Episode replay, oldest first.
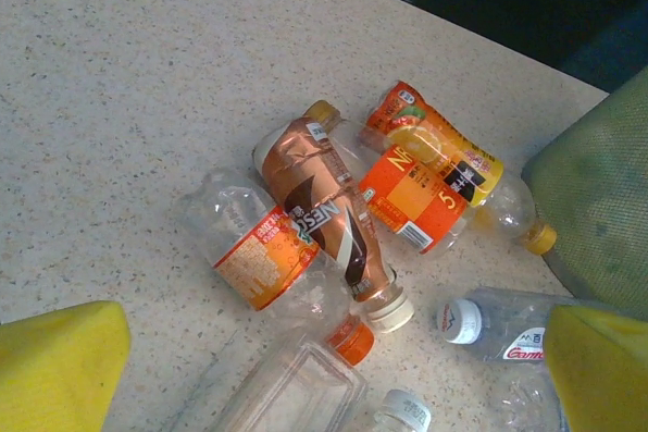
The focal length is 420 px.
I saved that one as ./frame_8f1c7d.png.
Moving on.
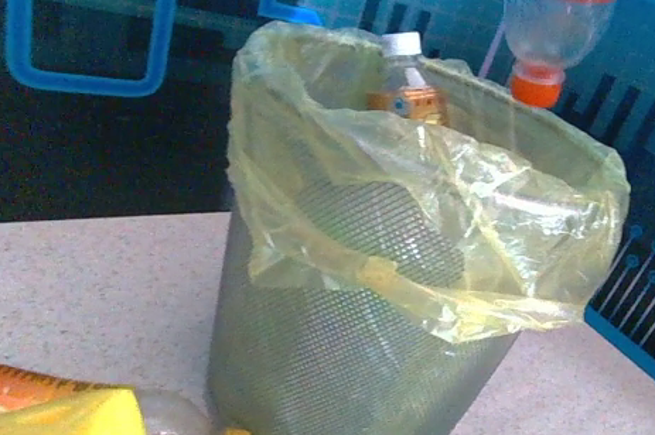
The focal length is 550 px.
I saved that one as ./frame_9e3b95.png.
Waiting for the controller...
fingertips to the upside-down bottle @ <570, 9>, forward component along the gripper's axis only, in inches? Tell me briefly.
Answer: 9.5 inches along the approach axis.
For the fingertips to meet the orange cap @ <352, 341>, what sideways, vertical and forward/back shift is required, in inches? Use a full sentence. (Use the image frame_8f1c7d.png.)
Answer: Shift 0.5 inches to the right, 5.9 inches down and 5.0 inches forward.
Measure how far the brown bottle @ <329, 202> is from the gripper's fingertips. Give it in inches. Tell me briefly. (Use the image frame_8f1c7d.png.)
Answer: Something like 7.9 inches.
